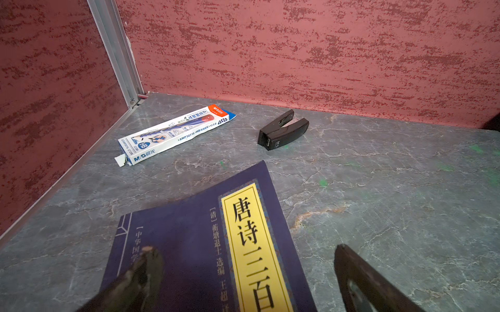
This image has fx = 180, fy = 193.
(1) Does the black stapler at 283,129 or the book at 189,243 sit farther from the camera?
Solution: The black stapler
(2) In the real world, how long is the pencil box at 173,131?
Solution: Approximately 186 mm
